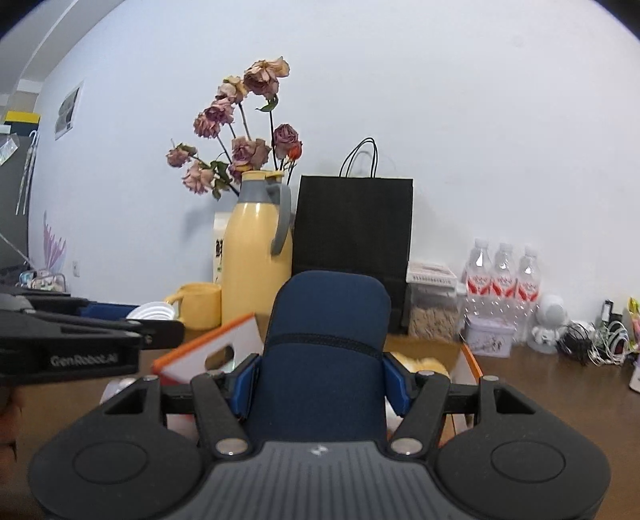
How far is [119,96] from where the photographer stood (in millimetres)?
925

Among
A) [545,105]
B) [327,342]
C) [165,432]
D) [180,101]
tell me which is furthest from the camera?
[180,101]

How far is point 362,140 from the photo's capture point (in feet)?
2.17

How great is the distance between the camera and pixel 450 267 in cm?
64.7

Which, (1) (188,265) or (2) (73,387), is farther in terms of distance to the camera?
(1) (188,265)

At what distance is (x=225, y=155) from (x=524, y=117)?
833 millimetres

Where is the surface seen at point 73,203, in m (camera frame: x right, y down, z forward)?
(-1.357, -0.470, 1.153)

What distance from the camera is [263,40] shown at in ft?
2.23

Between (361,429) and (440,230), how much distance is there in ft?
2.05

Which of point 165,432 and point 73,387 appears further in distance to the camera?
point 73,387

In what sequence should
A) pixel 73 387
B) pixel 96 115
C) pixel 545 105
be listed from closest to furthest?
pixel 73 387 → pixel 545 105 → pixel 96 115

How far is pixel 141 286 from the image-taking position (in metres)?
1.01

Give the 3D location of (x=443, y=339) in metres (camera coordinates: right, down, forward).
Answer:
(0.244, 0.100, 0.552)

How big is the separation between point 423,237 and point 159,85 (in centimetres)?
113.2

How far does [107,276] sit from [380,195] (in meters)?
1.22

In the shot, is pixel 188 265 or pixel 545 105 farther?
pixel 188 265

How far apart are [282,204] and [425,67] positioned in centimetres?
53.9

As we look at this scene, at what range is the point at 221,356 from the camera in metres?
0.37

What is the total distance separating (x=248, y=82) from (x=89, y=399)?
553mm

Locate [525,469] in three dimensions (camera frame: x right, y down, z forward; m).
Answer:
(0.041, 0.036, 0.040)

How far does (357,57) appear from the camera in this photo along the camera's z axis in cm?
61.3

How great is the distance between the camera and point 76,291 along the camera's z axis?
1.25 meters

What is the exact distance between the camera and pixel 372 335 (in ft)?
0.44
